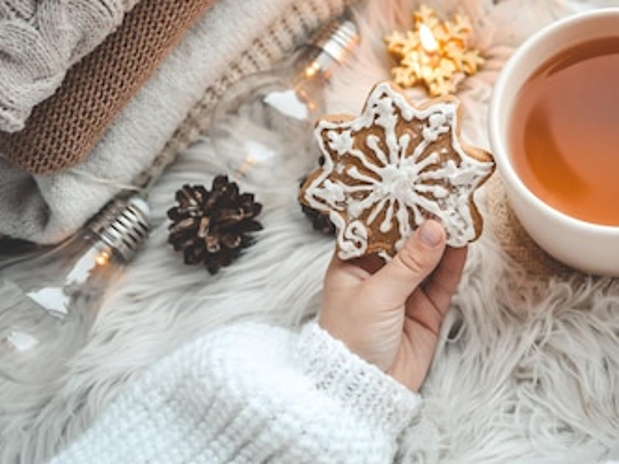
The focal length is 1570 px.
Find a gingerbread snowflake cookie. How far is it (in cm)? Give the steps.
Pixel: (396, 174)
Opposite edges: (302, 185), (493, 163)
Span in pixels = √((493 − 302)² + (185 − 163)²) = 192 px
Actual span ≈ 7.8 cm
Distance = focal length × actual span / span in pixels = 1570 × 7.8 / 192 = 63.8 cm
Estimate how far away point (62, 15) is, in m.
0.611
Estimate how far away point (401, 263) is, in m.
0.646
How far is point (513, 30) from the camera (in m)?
0.757
